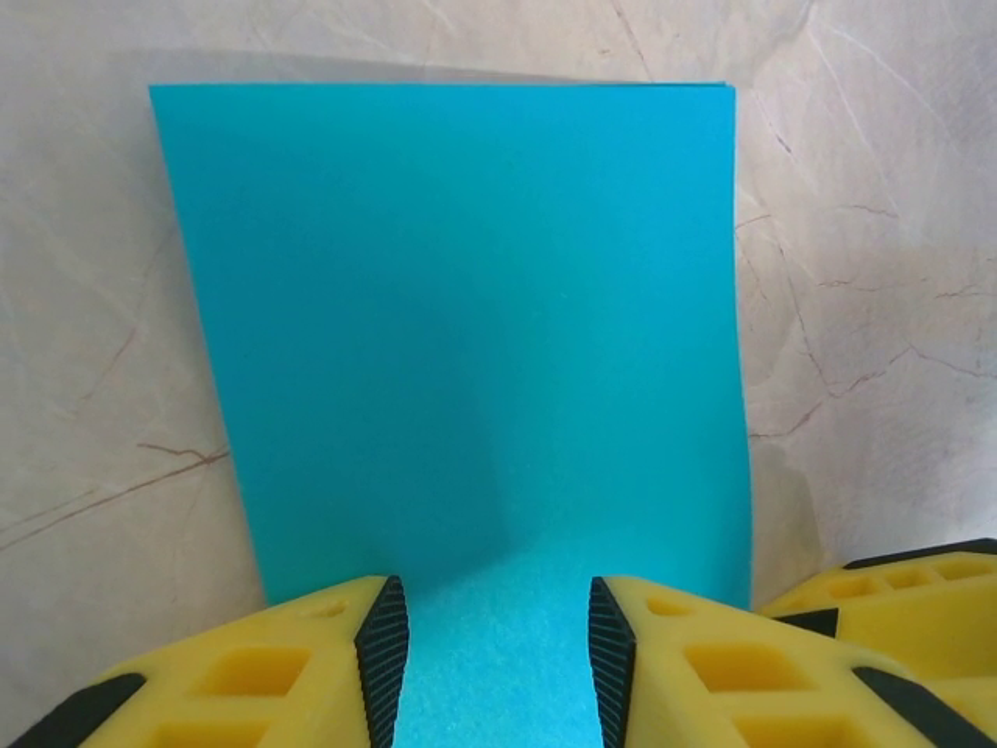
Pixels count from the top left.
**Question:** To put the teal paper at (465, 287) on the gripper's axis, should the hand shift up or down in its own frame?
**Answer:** It's up.

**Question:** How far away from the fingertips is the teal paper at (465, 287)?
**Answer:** 4.8 centimetres in a straight line.

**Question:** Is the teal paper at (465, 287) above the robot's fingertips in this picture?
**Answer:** Yes.

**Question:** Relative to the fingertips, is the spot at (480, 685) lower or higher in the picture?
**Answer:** In the picture, the spot at (480, 685) appears lower than the fingertips.

